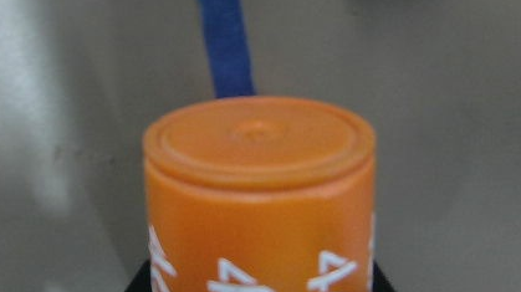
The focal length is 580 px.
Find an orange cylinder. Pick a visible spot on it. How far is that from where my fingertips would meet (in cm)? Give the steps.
Where the fingertips would meet: at (251, 284), depth ≈ 16.0 cm
Orange cylinder: at (260, 182), depth ≈ 9.5 cm
Forward = object depth - fingertip depth = 9.5 - 16.0 = -6.5 cm
Right of the fingertips ≈ -0.4 cm
Down from the fingertips ≈ -4.0 cm
Distance = √(forward² + right² + down²) = √((-6.5)² + (-0.4)² + (-4.0)²) = 7.6 cm
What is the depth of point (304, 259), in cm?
9.6
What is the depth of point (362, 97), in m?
0.145
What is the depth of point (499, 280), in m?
0.166
